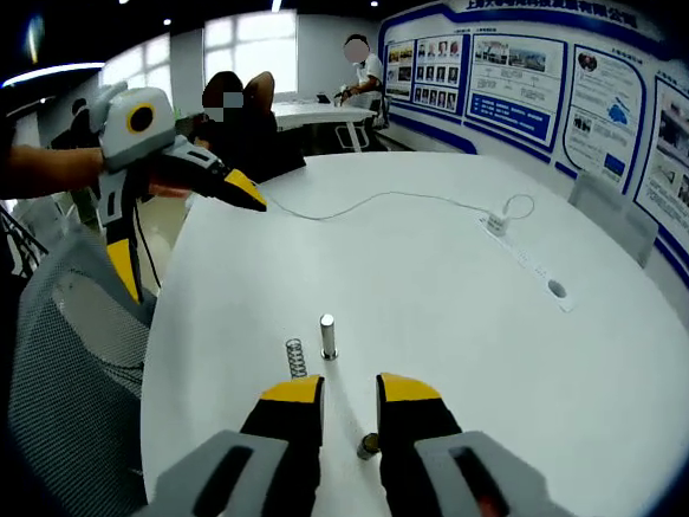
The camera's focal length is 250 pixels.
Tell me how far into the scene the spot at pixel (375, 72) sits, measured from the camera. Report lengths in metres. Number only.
2.03

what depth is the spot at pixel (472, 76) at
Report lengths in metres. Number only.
1.89

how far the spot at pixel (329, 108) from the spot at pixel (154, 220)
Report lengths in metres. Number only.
2.12

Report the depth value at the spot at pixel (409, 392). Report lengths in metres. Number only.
0.08

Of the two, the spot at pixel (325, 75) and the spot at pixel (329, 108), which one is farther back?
spot at pixel (325, 75)

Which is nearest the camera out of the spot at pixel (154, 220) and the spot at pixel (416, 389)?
spot at pixel (416, 389)

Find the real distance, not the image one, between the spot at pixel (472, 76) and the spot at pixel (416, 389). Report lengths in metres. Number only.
3.03

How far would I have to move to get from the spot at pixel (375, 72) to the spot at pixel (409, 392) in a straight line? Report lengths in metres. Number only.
2.77

